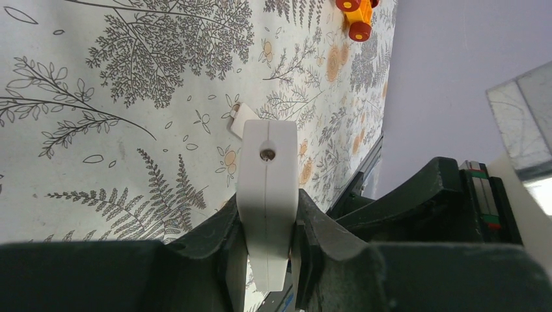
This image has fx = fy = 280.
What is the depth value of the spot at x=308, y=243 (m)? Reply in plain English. Relative to the camera, the spot at x=308, y=243 sits at a depth of 0.082 m.
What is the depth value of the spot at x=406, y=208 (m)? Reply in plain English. Relative to the camera, the spot at x=406, y=208 sits at a depth of 0.152 m.
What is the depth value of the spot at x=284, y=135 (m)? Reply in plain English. Relative to the camera, the spot at x=284, y=135 sits at a depth of 0.101 m.
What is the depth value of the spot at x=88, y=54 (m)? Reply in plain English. Relative to the camera, the spot at x=88, y=54 sits at a depth of 0.118 m.
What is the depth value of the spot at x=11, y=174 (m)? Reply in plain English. Relative to the camera, the spot at x=11, y=174 sits at a depth of 0.104 m.
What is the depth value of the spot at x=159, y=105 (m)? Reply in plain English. Relative to the camera, the spot at x=159, y=105 sits at a depth of 0.152 m.
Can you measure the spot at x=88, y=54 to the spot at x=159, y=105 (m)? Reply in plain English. The distance separating the spot at x=88, y=54 and the spot at x=159, y=105 is roughly 0.041 m.
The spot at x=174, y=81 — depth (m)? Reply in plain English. In camera coordinates, the spot at x=174, y=81 has a depth of 0.157 m.
